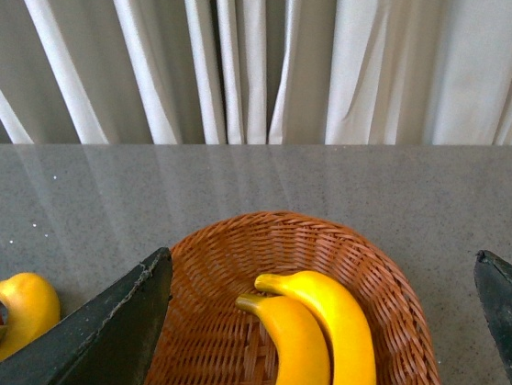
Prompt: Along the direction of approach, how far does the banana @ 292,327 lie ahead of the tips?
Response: About 11.4 cm along the axis.

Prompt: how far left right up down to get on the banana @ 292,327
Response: Slide 1.0 cm left and 17.6 cm down.

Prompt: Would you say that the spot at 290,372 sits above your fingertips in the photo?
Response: No.

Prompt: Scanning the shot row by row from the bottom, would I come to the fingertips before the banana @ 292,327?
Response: No.

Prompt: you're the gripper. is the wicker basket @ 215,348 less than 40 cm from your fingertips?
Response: Yes

